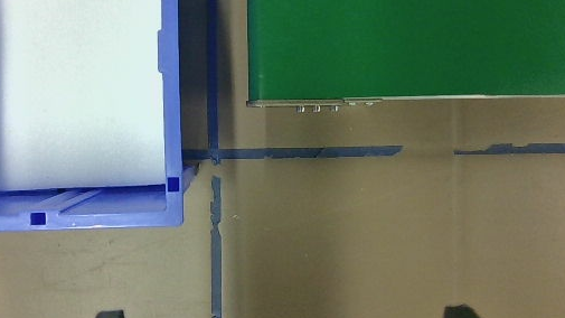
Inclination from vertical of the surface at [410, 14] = 89 deg
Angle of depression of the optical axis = 84 deg
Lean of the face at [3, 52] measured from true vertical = 87 deg
